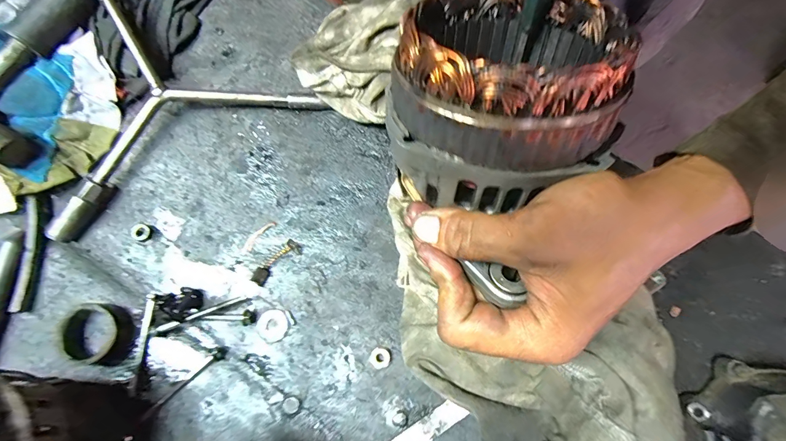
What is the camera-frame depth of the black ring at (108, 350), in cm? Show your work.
Edges: (59, 331), (135, 331)
Physical span parallel to the image plane ≈ 5.1 cm
Span in pixels = 135 − 59 = 76 px
Focal length ≈ 360 px
Depth = focal length × physical span ÷ span in pixels = 360 × 5.1 ÷ 76 = 24.2 cm
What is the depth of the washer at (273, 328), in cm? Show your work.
Edges: (255, 325), (290, 325)
Physical span parallel to the image plane ≈ 2.4 cm
Span in pixels = 290 − 255 = 35 px
Depth = focal length × physical span ÷ span in pixels = 360 × 2.4 ÷ 35 = 24.7 cm
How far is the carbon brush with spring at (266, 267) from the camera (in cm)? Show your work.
Edges: (254, 282), (298, 243)
Physical span parallel to the image plane ≈ 4.2 cm
Span in pixels = √((298 − 254)² + (282 − 243)²) = 59 px
Depth = focal length × physical span ÷ span in pixels = 360 × 4.2 ÷ 59 = 25.6 cm
